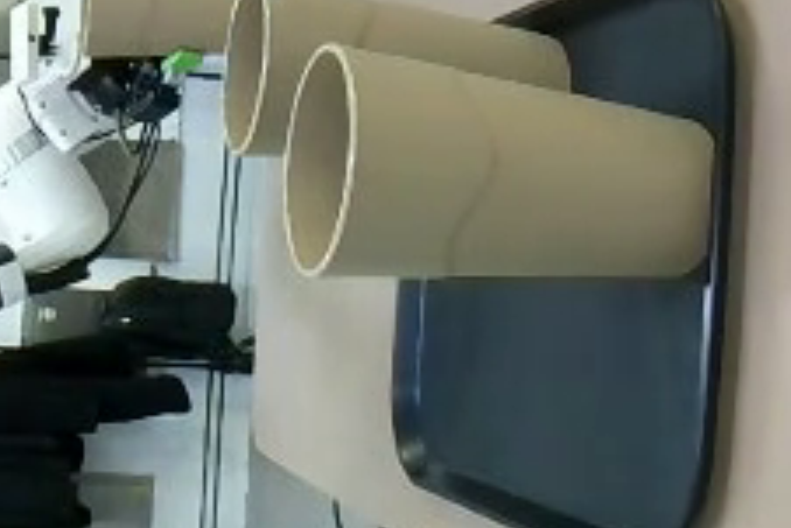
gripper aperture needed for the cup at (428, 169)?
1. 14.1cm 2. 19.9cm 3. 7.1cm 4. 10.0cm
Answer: 3.
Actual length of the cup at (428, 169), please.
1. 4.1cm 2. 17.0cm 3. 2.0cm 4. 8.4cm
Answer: 2.
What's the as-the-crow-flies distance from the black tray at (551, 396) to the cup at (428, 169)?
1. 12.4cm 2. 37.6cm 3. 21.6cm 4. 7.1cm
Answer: 3.
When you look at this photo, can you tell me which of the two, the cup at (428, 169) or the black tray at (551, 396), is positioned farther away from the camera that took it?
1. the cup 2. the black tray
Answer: 2.
